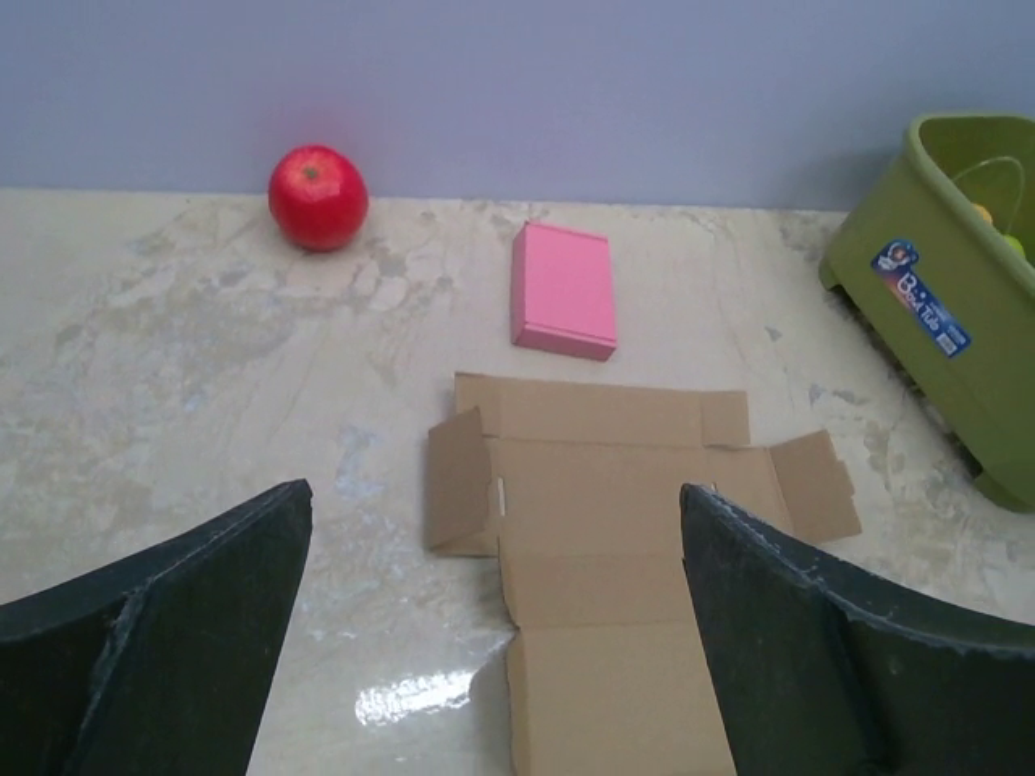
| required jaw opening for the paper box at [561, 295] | 8.8 cm |
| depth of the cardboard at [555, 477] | 47.0 cm |
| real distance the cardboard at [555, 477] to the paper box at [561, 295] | 16.0 cm |
